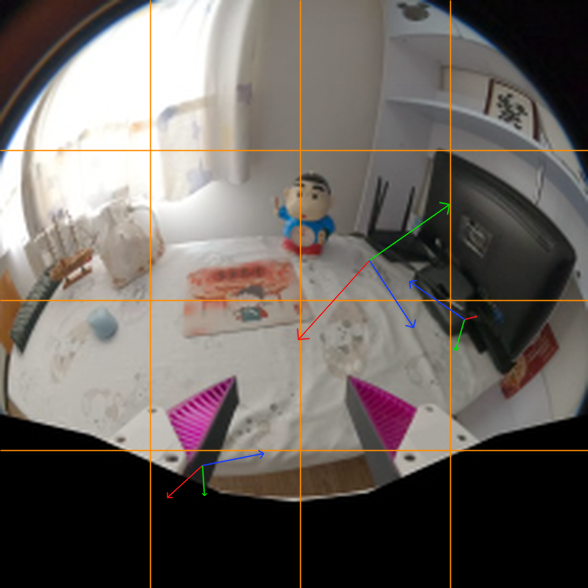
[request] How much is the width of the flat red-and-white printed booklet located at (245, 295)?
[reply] 10in
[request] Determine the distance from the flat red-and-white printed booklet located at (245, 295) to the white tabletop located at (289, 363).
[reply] 7in
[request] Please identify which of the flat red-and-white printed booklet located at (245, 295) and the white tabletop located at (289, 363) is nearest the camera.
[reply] the white tabletop
